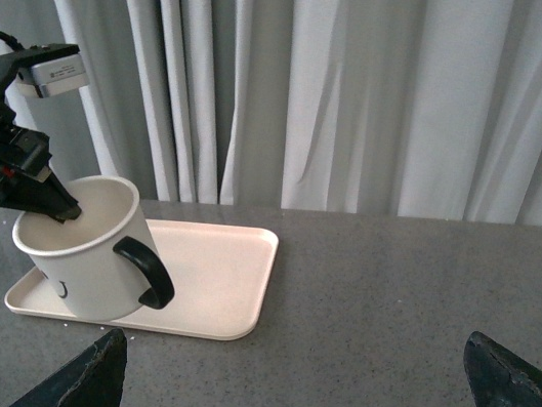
axial distance tip to the mug at (99, 260): 7.2 in
the mug at (99, 260) L/R: left
